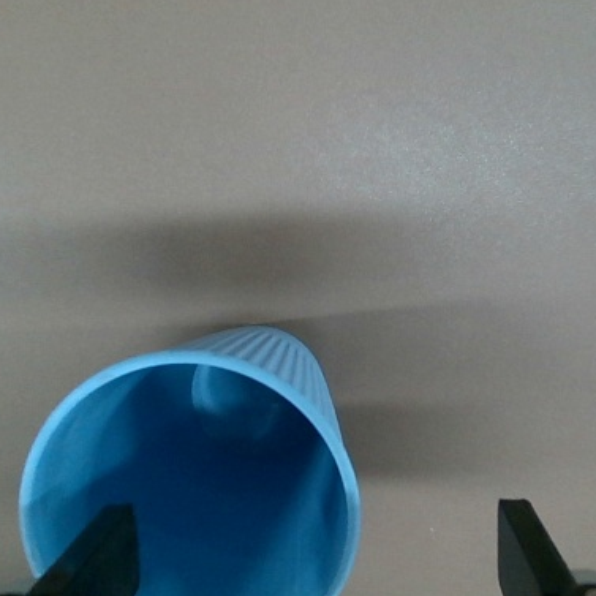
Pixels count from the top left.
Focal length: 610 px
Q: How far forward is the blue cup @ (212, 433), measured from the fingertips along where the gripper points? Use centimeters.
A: 8.9 centimeters.
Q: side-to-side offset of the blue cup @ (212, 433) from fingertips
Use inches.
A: 1.9 inches left.
